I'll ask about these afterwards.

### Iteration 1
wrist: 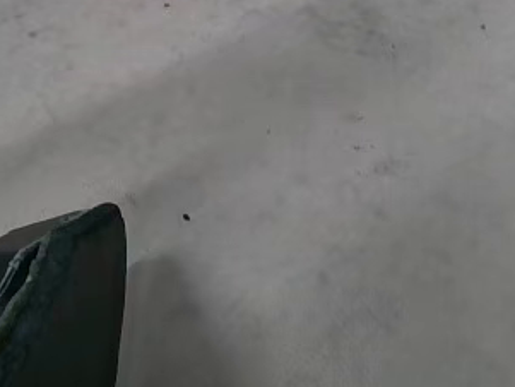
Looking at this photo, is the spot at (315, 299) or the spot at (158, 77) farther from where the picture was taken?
The spot at (158, 77).
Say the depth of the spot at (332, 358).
Approximately 10 centimetres.
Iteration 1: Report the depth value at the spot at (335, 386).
Somewhere near 10 centimetres.

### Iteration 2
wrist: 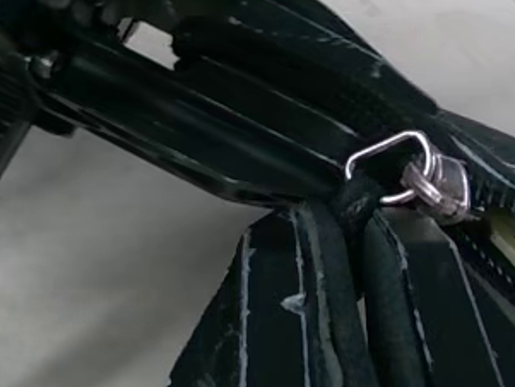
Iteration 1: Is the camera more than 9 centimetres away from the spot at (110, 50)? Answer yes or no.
Yes.
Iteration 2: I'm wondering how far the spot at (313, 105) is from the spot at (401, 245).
Somewhere around 4 centimetres.
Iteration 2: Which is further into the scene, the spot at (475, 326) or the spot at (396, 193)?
The spot at (396, 193) is more distant.
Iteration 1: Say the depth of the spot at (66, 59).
Approximately 14 centimetres.
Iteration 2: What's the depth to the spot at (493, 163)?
Estimated at 10 centimetres.
